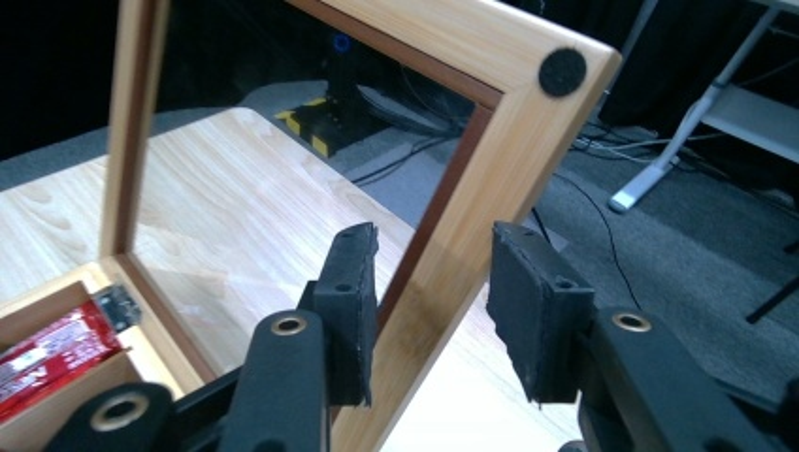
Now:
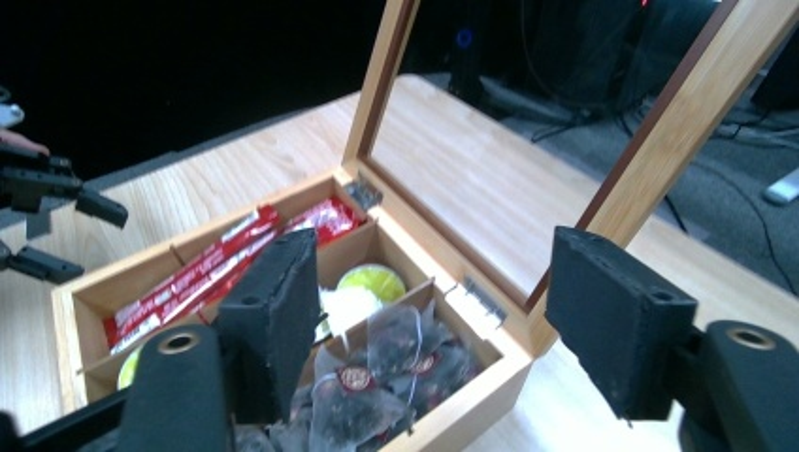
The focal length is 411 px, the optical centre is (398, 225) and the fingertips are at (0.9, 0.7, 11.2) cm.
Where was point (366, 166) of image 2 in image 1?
[124, 269]
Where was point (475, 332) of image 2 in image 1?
out of view
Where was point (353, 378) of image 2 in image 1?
out of view
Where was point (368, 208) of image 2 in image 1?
[122, 329]
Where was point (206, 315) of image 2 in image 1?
out of view
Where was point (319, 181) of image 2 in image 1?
[59, 289]
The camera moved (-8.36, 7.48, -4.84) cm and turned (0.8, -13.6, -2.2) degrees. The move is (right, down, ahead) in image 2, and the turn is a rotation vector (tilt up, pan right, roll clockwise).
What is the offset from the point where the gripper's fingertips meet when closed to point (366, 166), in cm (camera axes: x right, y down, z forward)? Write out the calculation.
Match in image 1: (124, 269)
Lens distortion: small
Without the rotation = (124, 269) rotated by (-0.8, 13.6, 2.2) degrees = (246, 262)
Parallax in x = 246 − 366 = -120 px
Pixels from centre = 246 − 398 = -152 px
Depth = (focal length × move right − pixels from centre × move ahead) / parallax = (411 × (-8.36) − (-152) × (-4.84)) / (-120) = (-3435.96 − 735.68) / (-120) = -4171.64 / (-120) = 34.8 cm
Right of the camera = (x − centre x) × depth / focal length = (366 − 398) × 34.8 / 411 = -2.7 cm
Down from the camera = (y − centre y) × depth / focal length = (166 − 225) × 34.8 / 411 = -5.0 cm
From the fingertips = (right, down, depth) − fingertips = (-2.7, -5.0, 34.8) − (0.9, 0.7, 11.2) = (-3.6, -5.7, 23.6) cm
Between the fingers? no
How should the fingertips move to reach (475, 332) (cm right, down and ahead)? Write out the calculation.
Match in image 1: out of view, so can't triangulate
Depth by eye ≈ 25.0 cm
Right of the camera = (x − centre x) × depth / focal length = (475 − 398) × 25.0 / 411 = 4.7 cm
Down from the camera = (y − centre y) × depth / focal length = (332 − 225) × 25.0 / 411 = 6.5 cm
From the fingertips = (right, down, depth) − fingertips = (4.7, 6.5, 25.0) − (0.9, 0.7, 11.2) = (3.8, 5.8, 13.8) cm
Between the fingers? no
